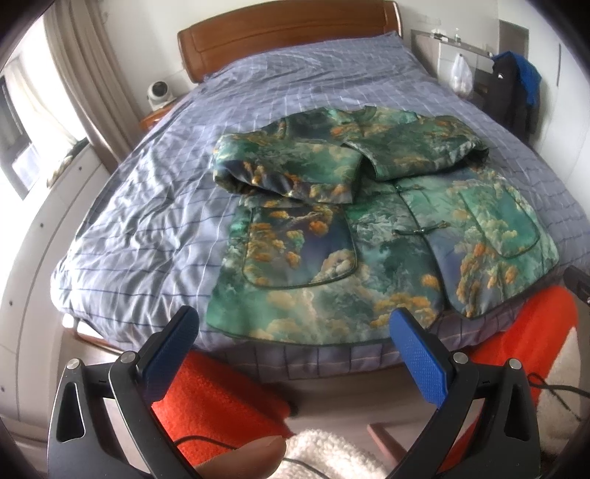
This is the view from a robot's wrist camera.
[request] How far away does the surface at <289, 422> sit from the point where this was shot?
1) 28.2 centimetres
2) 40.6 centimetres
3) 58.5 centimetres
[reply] 3)
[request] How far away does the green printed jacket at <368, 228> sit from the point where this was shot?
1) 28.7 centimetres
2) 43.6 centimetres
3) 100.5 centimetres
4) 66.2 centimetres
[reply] 1)
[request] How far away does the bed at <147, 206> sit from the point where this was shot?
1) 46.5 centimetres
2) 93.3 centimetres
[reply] 1)
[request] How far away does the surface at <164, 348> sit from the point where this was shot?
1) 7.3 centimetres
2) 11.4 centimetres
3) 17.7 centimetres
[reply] 1)
